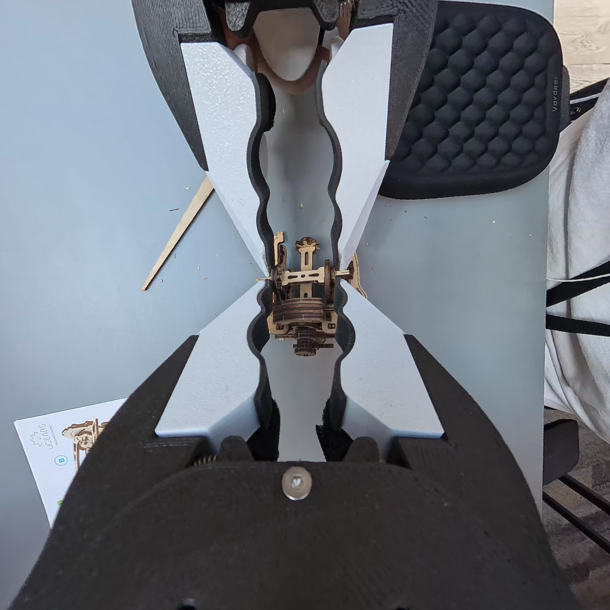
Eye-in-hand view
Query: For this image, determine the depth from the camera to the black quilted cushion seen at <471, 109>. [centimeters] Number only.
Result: 18.9
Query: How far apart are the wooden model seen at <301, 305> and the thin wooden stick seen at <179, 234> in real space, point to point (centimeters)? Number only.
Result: 10.5
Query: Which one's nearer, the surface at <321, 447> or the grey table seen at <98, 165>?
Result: grey table seen at <98, 165>
